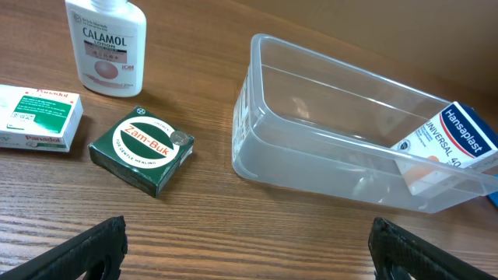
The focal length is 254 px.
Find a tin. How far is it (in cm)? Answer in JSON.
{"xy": [142, 150], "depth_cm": 21.6}
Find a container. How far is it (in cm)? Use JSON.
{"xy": [327, 140], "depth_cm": 20.6}
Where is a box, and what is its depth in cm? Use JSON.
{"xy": [452, 144], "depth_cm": 31.7}
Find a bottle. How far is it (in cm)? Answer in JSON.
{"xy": [106, 42], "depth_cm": 22.1}
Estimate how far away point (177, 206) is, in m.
0.223
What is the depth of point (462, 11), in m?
0.589
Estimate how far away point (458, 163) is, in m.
0.307
